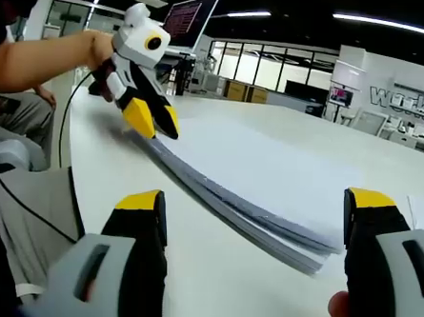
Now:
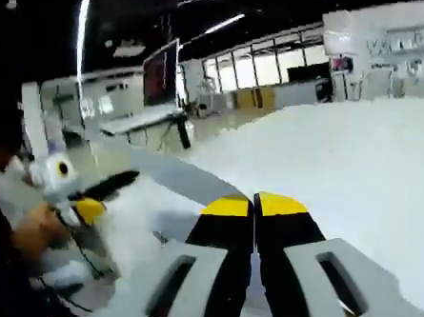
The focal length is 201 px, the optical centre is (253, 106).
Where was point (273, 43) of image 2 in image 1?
[285, 52]
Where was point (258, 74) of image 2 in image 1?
[258, 74]
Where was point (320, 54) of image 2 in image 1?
[323, 80]
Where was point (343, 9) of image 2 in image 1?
[362, 48]
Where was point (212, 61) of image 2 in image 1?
[222, 44]
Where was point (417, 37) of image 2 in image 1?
[420, 101]
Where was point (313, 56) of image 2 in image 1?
[316, 79]
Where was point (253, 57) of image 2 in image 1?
[260, 57]
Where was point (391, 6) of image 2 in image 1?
[406, 63]
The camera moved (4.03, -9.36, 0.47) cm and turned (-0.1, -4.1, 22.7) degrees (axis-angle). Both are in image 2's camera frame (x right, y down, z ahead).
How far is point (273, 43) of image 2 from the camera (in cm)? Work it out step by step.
In image 1: (285, 52)
Lens distortion: small
Without the rotation = (285, 52) rotated by (0.1, 4.1, -22.7) degrees = (276, 40)
Parallax in x = 276 - 273 = 3 px, too small to triangulate
Estimated depth ≈ 566.9 cm
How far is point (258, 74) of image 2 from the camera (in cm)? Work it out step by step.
In image 1: (258, 74)
Lens distortion: small
Without the rotation = (258, 74) rotated by (0.1, 4.1, -22.7) degrees = (259, 71)
Parallax in y = 71 - 74 = -3 px, too small to triangulate
Estimated depth ≈ 598.6 cm
